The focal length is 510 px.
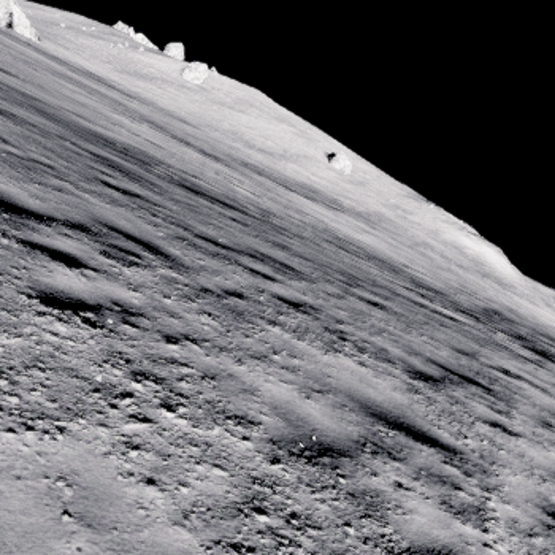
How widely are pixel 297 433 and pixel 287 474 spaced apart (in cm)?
61

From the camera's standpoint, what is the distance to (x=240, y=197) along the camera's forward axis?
63.7ft

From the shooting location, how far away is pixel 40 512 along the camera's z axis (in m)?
1.90

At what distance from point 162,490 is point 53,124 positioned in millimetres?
12750

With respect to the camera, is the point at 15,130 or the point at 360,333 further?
the point at 15,130

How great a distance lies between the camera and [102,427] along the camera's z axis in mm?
2622

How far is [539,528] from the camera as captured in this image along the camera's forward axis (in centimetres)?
425

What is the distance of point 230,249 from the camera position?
9.08 meters

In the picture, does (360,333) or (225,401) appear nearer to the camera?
(225,401)

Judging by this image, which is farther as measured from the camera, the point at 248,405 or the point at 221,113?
the point at 221,113

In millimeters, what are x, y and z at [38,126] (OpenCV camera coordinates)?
(-5407, -3357, 11613)

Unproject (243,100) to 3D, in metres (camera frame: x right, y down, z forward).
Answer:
(-5.31, -25.61, 78.82)

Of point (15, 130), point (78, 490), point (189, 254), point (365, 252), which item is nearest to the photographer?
point (78, 490)

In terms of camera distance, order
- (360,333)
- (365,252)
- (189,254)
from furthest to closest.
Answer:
(365,252), (360,333), (189,254)

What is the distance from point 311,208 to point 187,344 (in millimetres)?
29544

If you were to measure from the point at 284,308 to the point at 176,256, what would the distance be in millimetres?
1634

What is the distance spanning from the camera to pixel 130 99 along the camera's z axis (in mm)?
47929

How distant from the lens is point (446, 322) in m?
14.5

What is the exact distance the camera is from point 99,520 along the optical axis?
201 cm

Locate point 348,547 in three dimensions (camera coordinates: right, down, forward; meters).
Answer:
(0.39, 1.51, 2.70)

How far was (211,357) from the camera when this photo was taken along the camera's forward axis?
424 centimetres

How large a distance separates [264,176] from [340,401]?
115 feet

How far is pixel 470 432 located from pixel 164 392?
161 inches
